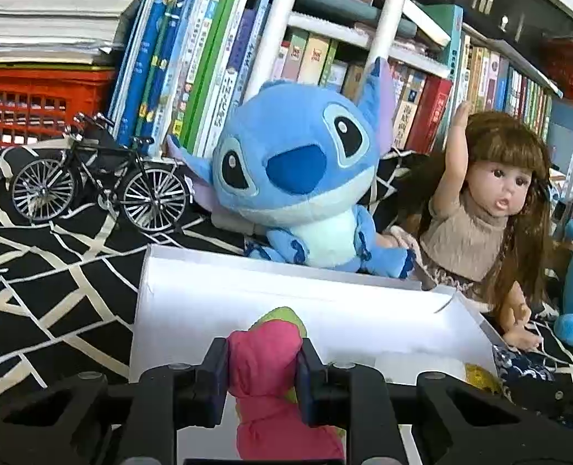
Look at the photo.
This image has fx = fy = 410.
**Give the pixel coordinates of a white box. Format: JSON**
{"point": [244, 293]}

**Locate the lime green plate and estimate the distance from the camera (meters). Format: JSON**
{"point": null, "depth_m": null}

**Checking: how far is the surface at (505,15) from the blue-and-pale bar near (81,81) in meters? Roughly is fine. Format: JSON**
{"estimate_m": null}

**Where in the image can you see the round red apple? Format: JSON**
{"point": null}

